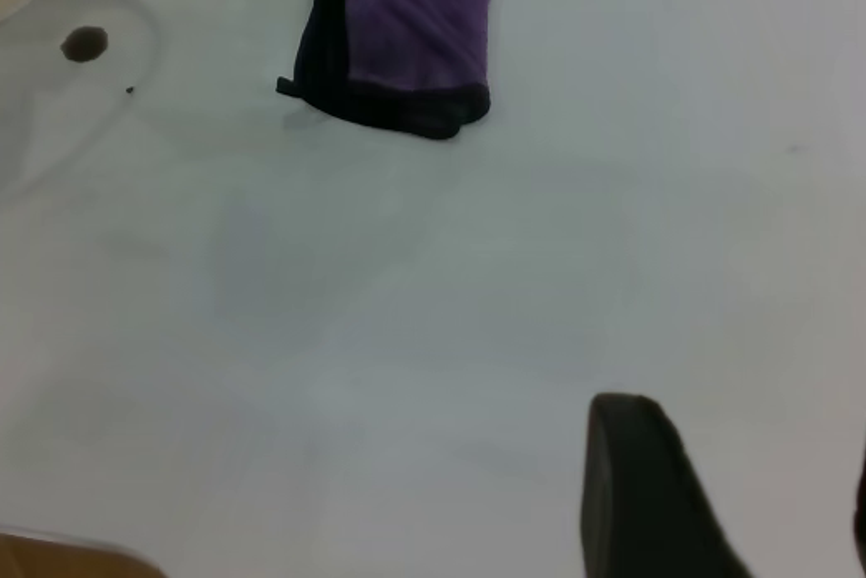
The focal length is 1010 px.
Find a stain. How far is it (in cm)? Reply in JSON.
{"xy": [85, 45], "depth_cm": 59.6}
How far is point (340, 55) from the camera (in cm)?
57.4
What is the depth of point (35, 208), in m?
0.539
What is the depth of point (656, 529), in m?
0.094
